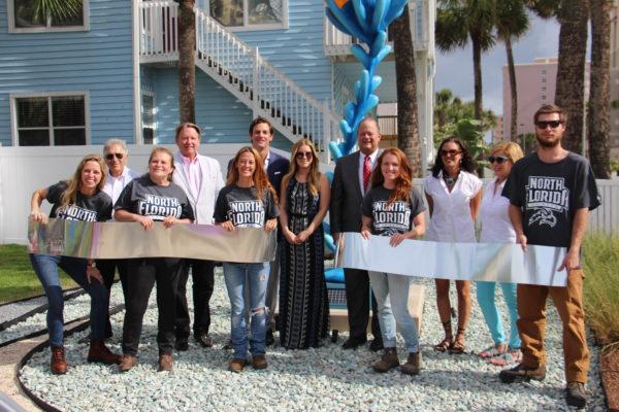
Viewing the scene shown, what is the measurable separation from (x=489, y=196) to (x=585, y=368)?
146 centimetres

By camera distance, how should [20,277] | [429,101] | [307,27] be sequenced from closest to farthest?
1. [20,277]
2. [307,27]
3. [429,101]

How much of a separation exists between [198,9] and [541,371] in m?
13.1

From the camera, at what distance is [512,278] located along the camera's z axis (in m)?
4.51

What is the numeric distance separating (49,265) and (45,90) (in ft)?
42.0

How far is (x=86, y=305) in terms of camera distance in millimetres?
7637

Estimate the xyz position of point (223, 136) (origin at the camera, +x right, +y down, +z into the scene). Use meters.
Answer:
(-2.16, -1.75, 16.22)

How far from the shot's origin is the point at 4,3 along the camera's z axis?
16.2 m

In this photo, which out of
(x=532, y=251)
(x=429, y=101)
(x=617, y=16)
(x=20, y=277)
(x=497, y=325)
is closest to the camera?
(x=532, y=251)

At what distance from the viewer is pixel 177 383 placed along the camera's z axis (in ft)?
15.4

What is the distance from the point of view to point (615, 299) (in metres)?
5.75

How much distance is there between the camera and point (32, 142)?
54.3 feet

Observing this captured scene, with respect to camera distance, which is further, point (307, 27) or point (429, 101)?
point (429, 101)

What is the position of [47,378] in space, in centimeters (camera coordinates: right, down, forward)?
(-195, 129, 482)

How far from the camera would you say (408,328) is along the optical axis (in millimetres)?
4797

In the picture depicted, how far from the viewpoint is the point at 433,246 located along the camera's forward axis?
480 centimetres

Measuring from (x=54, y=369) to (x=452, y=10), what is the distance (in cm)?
3147

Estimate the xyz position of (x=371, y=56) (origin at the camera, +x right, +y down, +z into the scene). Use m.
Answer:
(0.64, -1.53, 6.58)

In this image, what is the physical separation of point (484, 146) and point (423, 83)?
418 centimetres

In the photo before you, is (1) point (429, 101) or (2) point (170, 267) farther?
(1) point (429, 101)

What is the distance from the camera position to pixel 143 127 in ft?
53.7

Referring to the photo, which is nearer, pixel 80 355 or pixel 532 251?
pixel 532 251

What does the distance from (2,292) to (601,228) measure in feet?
29.9
